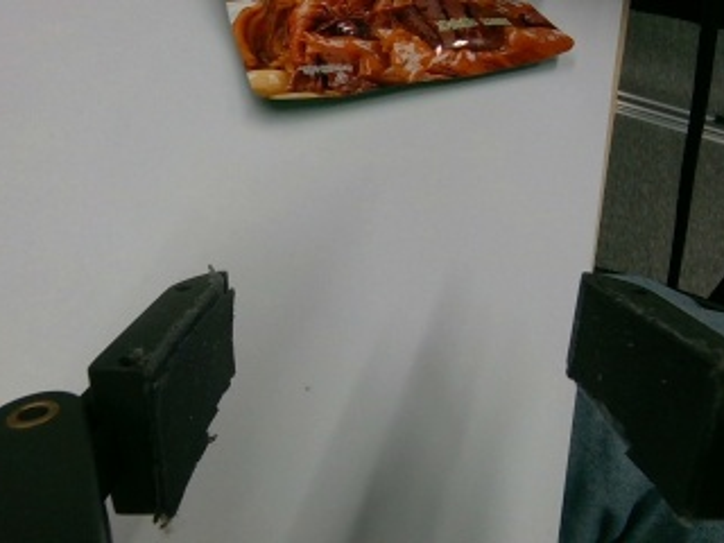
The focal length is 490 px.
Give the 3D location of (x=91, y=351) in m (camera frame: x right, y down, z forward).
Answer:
(-0.088, 0.026, 0.159)

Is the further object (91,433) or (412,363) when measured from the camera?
(412,363)

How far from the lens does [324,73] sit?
0.23 m

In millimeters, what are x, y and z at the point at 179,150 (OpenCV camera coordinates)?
(-77, -51, 207)

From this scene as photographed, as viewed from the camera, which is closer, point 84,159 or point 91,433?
point 91,433

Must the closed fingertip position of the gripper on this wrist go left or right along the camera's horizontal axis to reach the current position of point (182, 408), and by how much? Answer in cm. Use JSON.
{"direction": "left", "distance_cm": 3.6}

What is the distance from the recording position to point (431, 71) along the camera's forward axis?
0.23m

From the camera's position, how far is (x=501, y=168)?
8.37 inches

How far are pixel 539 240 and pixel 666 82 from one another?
143.2 centimetres

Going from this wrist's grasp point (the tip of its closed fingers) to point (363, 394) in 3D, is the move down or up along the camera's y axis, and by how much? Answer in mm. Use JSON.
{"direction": "down", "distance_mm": 32}

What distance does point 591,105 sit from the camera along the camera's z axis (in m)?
0.24

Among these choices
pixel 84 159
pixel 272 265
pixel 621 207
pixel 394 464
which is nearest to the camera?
pixel 394 464

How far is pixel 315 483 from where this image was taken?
14.2cm

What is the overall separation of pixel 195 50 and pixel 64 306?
14.4 centimetres

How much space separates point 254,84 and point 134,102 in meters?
0.06

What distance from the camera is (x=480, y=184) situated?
20.7 centimetres

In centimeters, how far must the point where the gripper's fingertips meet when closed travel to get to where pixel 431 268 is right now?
7.3

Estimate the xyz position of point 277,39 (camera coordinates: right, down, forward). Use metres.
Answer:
(-0.041, -0.112, 0.237)

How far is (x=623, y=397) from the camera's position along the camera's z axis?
8.6 cm

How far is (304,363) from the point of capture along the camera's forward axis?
0.16m

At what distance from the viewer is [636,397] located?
0.08 m

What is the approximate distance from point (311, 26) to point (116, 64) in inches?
3.76

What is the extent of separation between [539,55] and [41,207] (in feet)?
0.77

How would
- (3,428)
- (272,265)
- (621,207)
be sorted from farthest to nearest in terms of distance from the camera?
(621,207) > (272,265) > (3,428)

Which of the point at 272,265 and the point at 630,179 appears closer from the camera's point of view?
the point at 272,265

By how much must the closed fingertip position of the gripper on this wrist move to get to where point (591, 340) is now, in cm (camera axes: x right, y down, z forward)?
(3.5, 0.6, -1.9)
